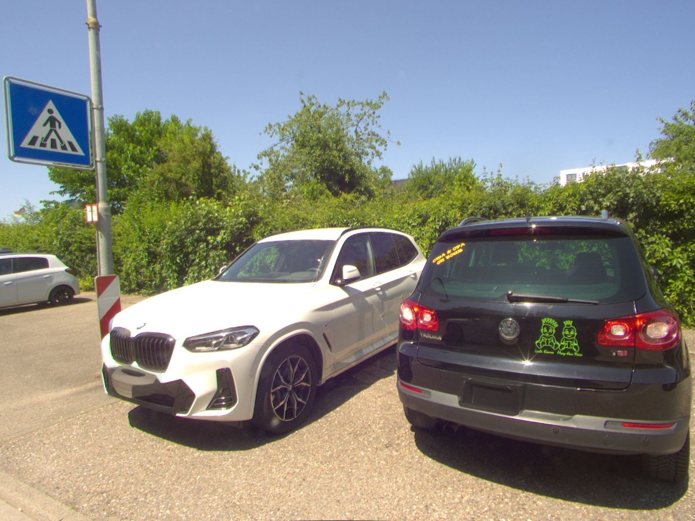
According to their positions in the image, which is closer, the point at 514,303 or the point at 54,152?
the point at 514,303

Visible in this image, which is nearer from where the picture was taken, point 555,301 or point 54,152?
point 555,301

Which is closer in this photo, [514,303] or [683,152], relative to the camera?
[514,303]

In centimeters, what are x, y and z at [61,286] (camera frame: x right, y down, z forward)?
(-780, 68, 1145)

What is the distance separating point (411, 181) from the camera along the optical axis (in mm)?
28926

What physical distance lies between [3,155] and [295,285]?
10.5 ft

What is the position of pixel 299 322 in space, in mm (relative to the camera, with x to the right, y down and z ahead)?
(-401, 504, 3578)

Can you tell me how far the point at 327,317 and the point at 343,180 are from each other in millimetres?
13253

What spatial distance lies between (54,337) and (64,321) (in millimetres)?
1715

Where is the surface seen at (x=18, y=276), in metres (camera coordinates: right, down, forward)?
(-8.32, 0.40, 10.62)

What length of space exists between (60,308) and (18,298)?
1.00 metres

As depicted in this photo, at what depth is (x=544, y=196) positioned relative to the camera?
7.88m

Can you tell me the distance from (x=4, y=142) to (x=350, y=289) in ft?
12.3

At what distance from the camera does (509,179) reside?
25.8 feet

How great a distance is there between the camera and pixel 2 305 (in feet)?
33.9

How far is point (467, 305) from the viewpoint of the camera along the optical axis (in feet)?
8.63

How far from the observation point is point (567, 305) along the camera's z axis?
7.70 ft

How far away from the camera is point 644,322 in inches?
87.7

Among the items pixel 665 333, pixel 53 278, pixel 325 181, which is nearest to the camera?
pixel 665 333

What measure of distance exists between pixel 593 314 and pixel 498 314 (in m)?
0.47

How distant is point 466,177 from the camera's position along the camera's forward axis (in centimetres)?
2667

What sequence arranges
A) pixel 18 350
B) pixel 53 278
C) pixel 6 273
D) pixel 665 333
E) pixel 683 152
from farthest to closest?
1. pixel 53 278
2. pixel 6 273
3. pixel 683 152
4. pixel 18 350
5. pixel 665 333

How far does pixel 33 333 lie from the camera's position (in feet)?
25.8
